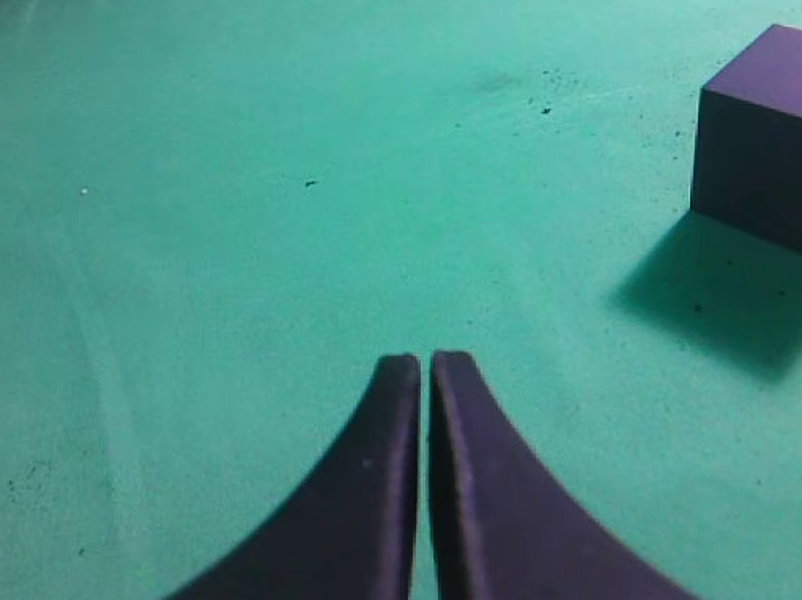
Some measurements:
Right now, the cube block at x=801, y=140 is 0.207 m from the gripper tips.
